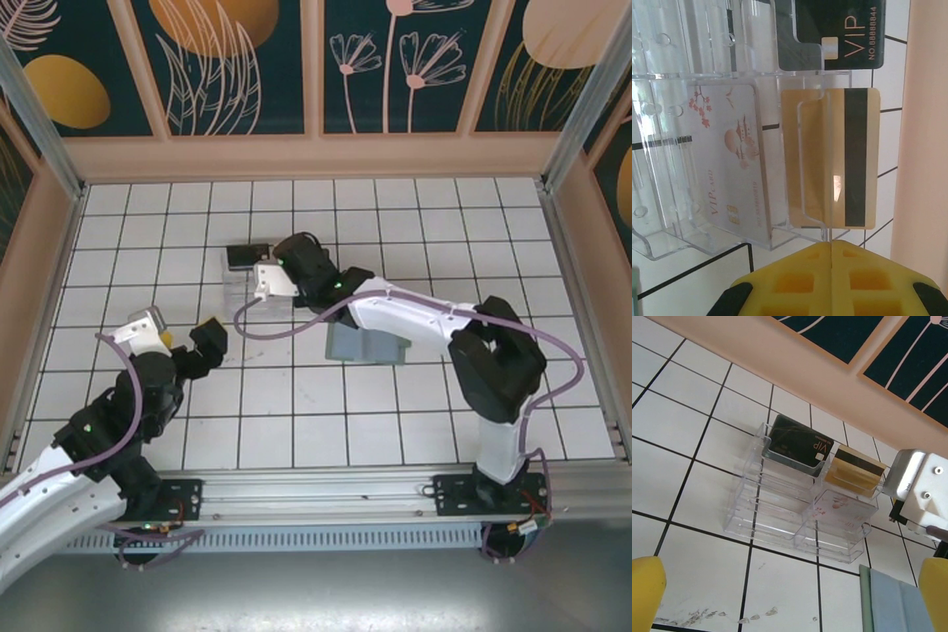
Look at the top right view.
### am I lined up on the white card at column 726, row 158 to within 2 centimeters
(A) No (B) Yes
A

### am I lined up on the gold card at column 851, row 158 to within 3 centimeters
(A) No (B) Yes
B

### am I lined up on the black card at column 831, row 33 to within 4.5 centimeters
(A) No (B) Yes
A

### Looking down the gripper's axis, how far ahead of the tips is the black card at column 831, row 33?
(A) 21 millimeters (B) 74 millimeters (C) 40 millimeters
B

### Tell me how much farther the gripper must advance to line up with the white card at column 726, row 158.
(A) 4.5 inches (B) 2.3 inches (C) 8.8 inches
B

